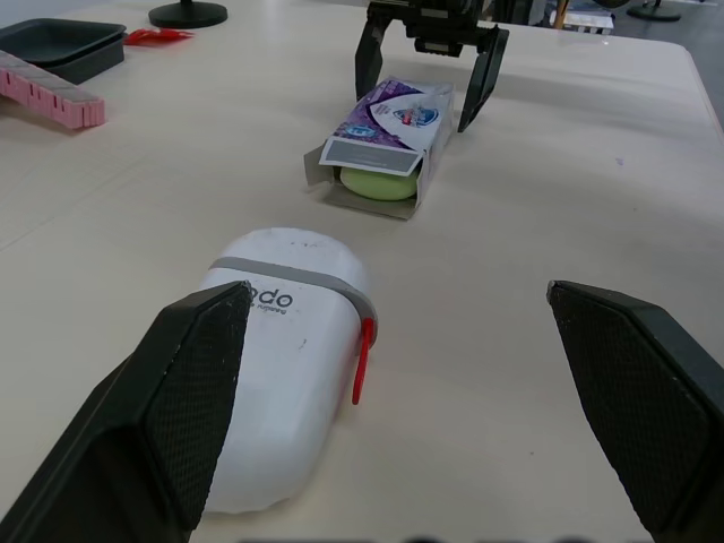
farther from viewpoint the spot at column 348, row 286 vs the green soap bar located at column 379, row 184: the green soap bar located at column 379, row 184
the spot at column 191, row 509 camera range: 6.8 centimetres
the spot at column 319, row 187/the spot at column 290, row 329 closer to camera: the spot at column 290, row 329
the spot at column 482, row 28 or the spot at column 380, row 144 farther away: the spot at column 482, row 28
